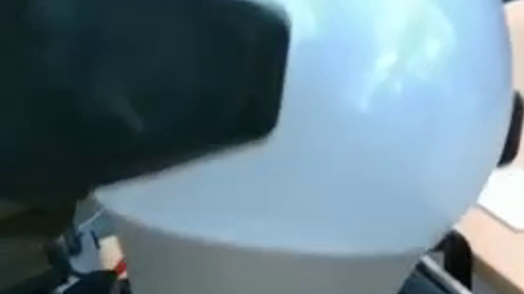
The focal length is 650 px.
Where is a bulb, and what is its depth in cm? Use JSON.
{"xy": [276, 233], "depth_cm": 6.7}
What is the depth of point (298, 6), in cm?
6.5
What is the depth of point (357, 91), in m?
0.064
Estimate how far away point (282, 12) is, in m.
0.064
